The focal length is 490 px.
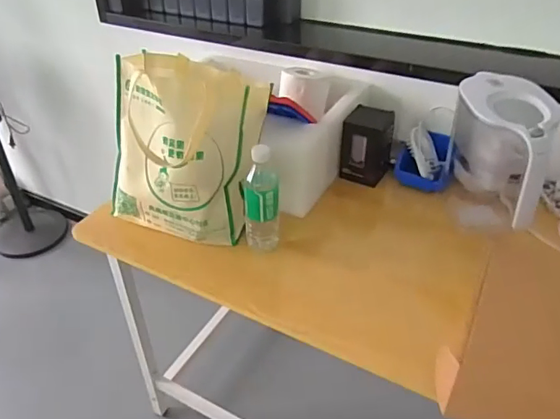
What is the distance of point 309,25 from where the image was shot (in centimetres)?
129.8

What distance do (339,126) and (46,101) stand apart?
1.371 metres

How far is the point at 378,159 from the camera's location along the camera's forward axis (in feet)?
3.466

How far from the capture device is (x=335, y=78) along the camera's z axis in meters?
1.110

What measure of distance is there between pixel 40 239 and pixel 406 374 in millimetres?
1772

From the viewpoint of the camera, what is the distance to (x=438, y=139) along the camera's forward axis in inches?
43.06

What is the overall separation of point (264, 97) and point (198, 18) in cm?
64.1

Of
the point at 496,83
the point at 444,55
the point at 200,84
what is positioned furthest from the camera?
the point at 444,55

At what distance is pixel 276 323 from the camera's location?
80.0 cm

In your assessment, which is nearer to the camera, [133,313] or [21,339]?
[133,313]

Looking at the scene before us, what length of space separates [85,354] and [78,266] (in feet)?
1.072

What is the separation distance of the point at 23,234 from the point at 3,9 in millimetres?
883

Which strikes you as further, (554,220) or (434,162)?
(434,162)

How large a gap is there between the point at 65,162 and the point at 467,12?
1.592 m

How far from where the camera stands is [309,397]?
1.105 meters

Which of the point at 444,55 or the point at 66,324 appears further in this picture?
the point at 66,324

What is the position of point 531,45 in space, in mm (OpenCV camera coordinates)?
(514, -336, 1024)

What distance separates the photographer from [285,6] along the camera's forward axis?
126.4 centimetres

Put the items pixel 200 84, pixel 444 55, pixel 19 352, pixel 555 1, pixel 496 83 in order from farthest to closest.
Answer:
1. pixel 19 352
2. pixel 444 55
3. pixel 555 1
4. pixel 496 83
5. pixel 200 84

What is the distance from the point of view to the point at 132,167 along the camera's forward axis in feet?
2.928

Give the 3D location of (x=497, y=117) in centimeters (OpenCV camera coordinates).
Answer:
(34.4, -14.7, 79.4)

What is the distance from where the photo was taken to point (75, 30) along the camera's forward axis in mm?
1784

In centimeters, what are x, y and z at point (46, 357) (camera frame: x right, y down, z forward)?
(-77.9, 49.3, 163.0)
